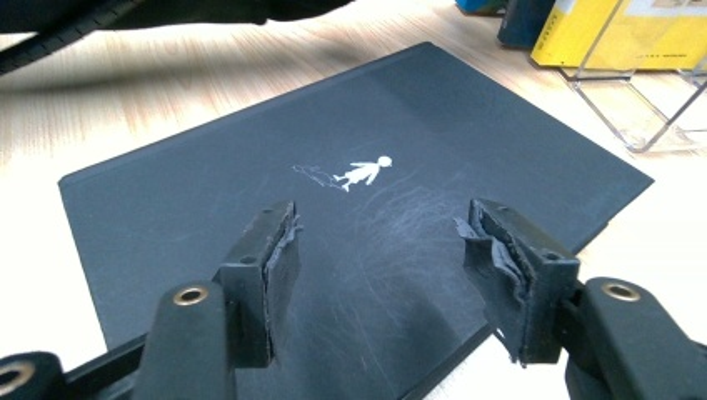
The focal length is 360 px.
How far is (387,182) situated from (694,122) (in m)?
0.238

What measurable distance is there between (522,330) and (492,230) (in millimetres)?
24

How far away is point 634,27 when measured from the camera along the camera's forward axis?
241 millimetres

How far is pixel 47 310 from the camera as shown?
14.9 centimetres

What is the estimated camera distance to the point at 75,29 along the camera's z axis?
17.9 centimetres

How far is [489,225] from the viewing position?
8.8cm

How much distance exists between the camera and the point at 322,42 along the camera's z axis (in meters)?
0.295

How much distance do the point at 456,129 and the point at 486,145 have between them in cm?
1.6

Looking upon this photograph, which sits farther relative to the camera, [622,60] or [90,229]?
[622,60]

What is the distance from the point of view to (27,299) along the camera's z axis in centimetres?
15.2

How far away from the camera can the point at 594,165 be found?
161 millimetres

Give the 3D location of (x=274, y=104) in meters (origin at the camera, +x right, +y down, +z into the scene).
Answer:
(-0.039, -0.047, 0.180)

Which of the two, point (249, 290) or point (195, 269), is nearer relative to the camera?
point (249, 290)

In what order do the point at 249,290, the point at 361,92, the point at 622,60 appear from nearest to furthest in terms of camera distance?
1. the point at 249,290
2. the point at 361,92
3. the point at 622,60

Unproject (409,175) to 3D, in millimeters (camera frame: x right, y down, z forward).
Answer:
(24, -10, 153)

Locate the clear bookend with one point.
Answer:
(642,109)

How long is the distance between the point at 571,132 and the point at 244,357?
0.578ft

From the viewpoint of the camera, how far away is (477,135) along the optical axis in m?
0.170
